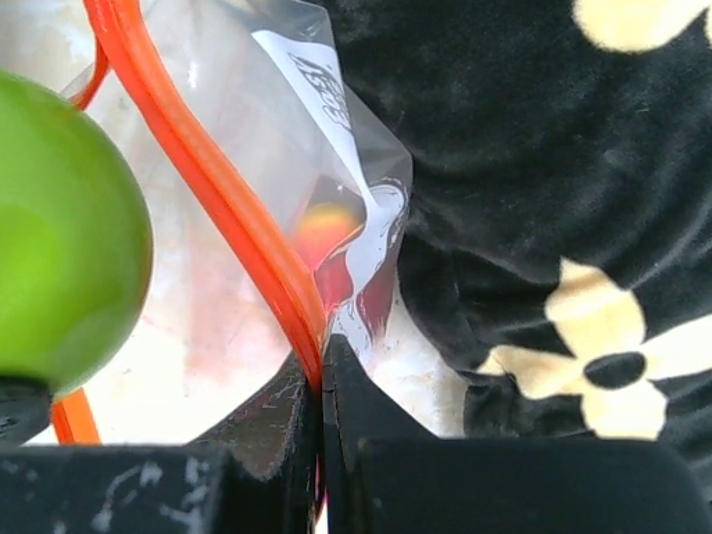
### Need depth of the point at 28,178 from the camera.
3.8 in

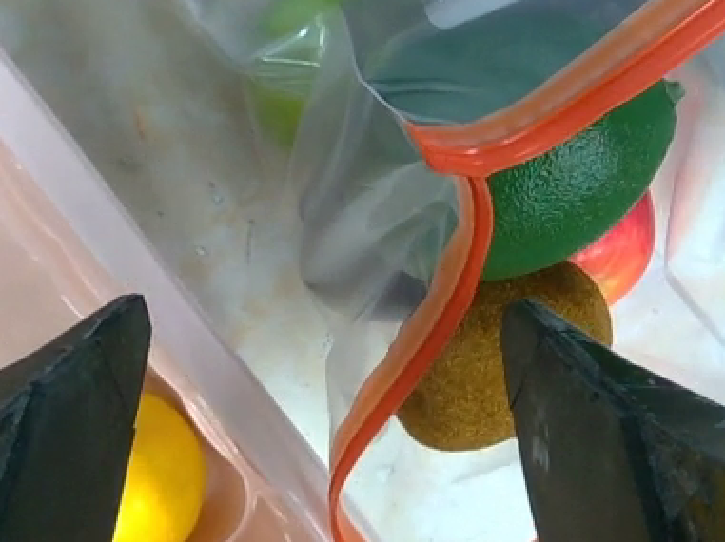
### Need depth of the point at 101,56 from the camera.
11.8 in

